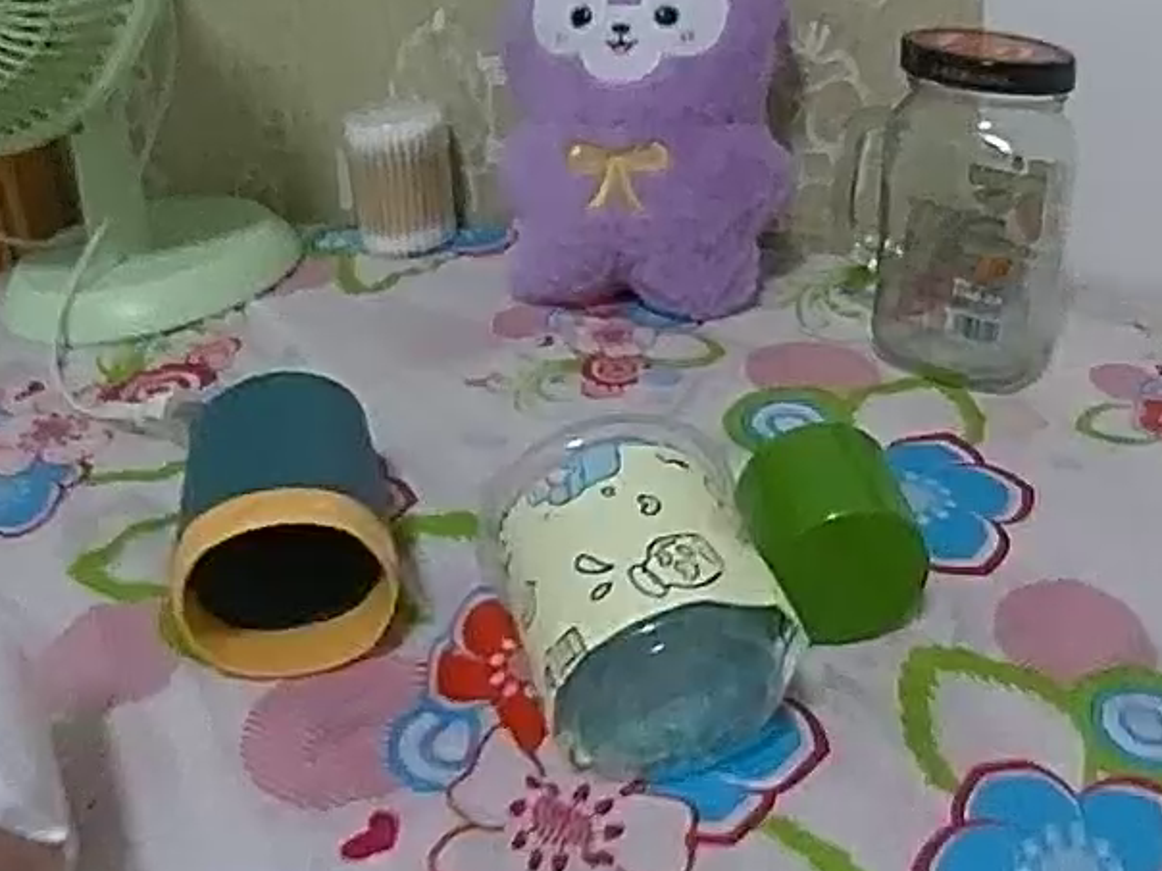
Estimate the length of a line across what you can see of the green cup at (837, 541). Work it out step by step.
True size ~ 6.7 cm
Edge pixels: (788, 431), (880, 634)
Apparent size = sqrt((880 - 788)**2 + (634 - 431)**2) = 223 px
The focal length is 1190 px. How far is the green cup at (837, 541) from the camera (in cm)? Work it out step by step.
Depth = focal length * true size / apparent size = 1190 * 6.7 / 223 = 35.8 cm
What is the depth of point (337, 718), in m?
0.33
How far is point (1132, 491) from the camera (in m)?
0.40
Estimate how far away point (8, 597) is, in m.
0.39
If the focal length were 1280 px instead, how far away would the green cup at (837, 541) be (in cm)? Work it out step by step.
Depth = focal length * true size / apparent size = 1280 * 6.7 / 223 = 38.5 cm
